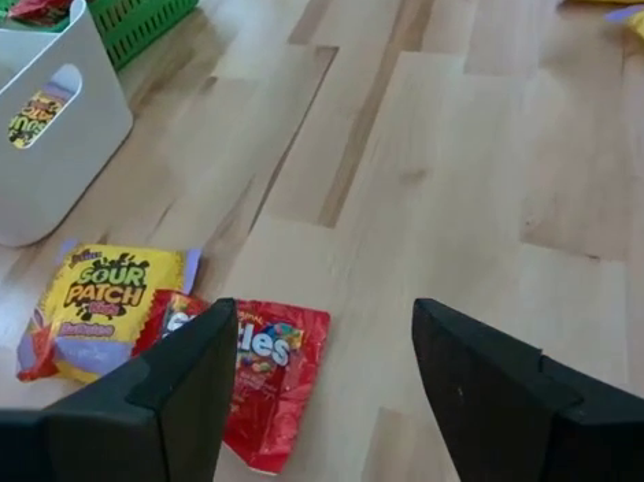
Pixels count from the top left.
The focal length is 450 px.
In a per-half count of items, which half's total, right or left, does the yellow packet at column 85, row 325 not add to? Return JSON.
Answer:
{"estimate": "right"}
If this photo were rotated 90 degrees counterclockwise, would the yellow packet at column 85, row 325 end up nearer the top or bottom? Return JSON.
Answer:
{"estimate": "bottom"}
